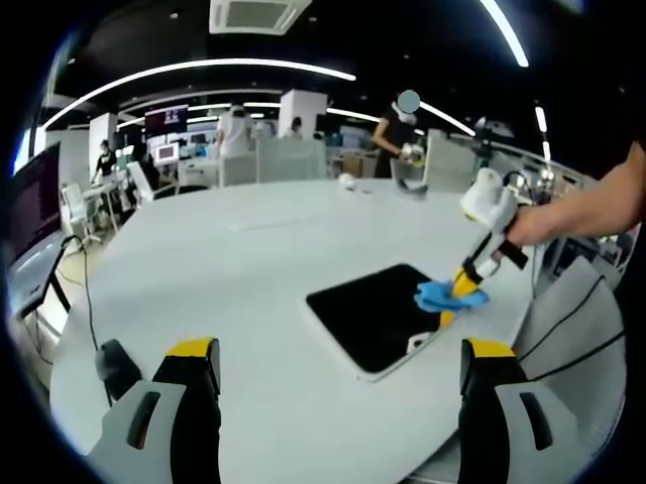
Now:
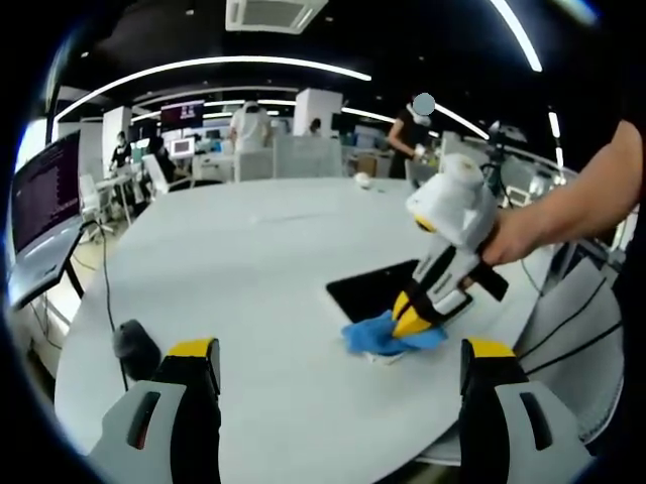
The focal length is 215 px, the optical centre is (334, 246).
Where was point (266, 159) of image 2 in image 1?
[251, 163]
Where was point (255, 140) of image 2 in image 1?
[241, 144]
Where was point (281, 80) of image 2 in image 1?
[265, 82]
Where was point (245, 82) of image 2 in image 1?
[230, 85]
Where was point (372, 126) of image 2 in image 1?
[358, 126]
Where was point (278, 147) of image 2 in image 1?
[261, 150]
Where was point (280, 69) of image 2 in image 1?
[264, 71]
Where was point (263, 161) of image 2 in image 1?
[248, 165]
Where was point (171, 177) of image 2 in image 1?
[155, 185]
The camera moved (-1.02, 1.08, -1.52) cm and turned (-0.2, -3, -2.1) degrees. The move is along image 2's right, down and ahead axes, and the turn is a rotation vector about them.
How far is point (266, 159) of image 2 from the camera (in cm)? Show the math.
In image 1: (251, 163)
Lens distortion: too large to triangulate
Depth ≈ 171.7 cm
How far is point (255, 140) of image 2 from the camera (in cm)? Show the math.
In image 1: (241, 144)
Lens distortion: too large to triangulate
Depth ≈ 214.9 cm
